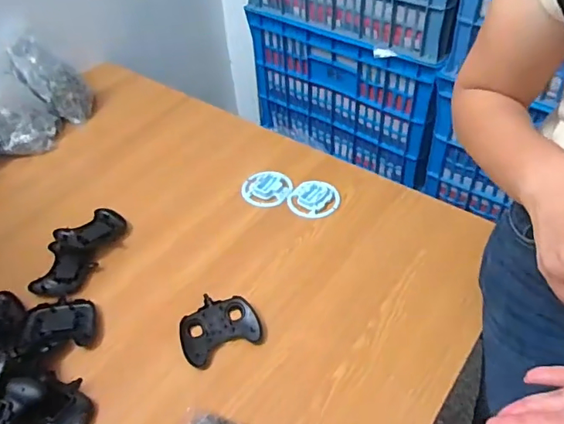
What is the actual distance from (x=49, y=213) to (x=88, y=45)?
100.1 cm

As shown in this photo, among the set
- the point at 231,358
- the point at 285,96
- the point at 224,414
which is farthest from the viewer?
the point at 285,96

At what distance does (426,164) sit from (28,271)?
103.6 cm

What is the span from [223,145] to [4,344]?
63.6cm

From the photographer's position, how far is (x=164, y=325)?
2.764 feet

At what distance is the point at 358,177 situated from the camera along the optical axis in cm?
105.1

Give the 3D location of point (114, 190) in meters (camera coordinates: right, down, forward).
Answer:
(-0.384, -0.049, 1.116)

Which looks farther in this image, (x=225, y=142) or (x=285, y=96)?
(x=285, y=96)

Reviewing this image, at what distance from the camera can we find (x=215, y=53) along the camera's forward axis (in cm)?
214.0

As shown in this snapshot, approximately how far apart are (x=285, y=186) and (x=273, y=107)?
30.54 inches

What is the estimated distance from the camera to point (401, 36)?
3.943 ft

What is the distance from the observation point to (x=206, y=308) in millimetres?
838

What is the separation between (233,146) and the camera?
119.6cm

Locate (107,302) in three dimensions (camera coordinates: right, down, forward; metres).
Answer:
(-0.319, 0.164, 0.886)

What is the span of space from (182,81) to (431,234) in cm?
159.5

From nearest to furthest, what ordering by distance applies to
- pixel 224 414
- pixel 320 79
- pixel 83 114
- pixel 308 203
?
pixel 224 414, pixel 308 203, pixel 83 114, pixel 320 79

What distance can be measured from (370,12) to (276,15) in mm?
350

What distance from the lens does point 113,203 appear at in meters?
1.090

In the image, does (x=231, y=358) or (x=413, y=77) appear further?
(x=413, y=77)

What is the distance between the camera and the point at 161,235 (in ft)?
3.288

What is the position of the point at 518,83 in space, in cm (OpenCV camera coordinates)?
(26.4, -14.2, 54.2)

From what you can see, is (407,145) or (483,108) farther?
(407,145)

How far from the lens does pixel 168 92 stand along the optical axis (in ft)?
4.884
